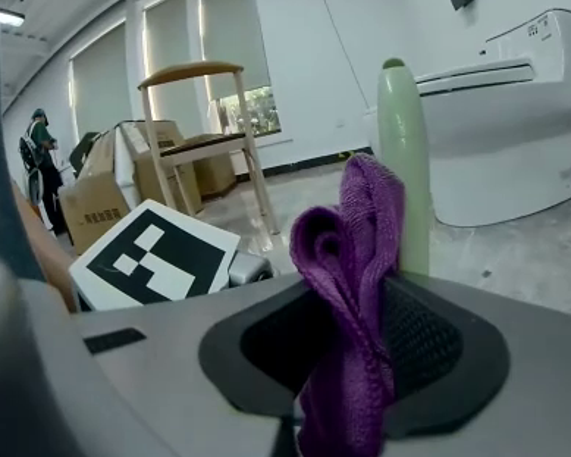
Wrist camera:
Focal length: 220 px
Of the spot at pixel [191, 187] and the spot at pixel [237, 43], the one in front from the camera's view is the spot at pixel [191, 187].
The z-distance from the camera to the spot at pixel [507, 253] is 0.36 meters.
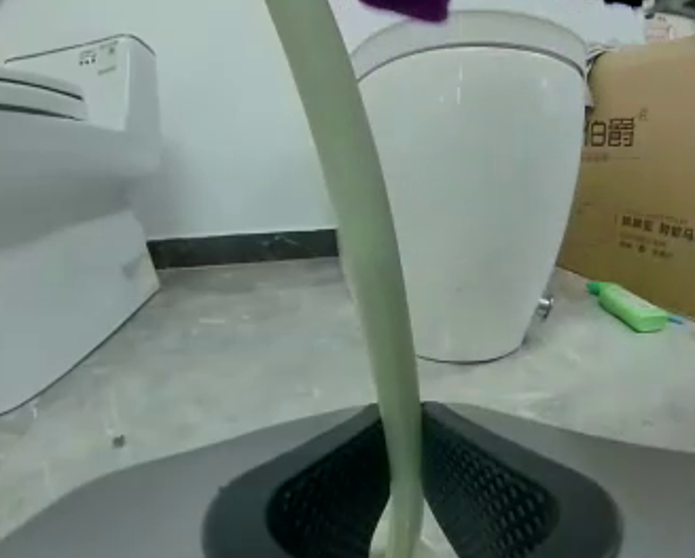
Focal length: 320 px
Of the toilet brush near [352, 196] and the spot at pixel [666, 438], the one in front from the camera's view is the toilet brush near [352, 196].
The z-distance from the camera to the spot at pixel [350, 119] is 0.07 meters.
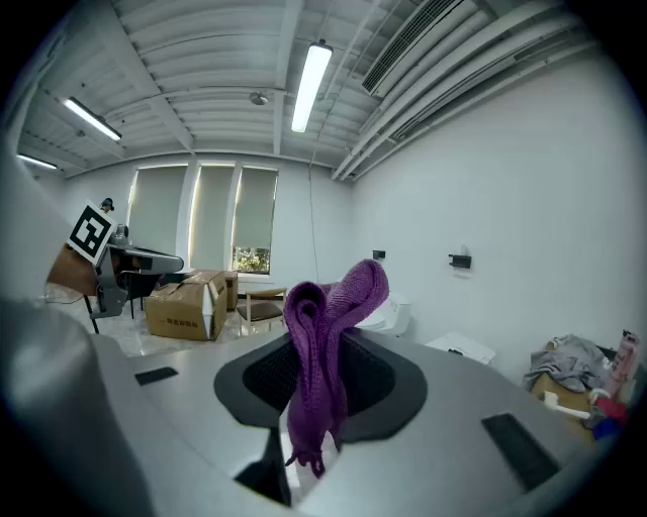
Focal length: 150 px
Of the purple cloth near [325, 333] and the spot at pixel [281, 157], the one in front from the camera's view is the purple cloth near [325, 333].
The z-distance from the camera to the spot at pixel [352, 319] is 0.10 meters.
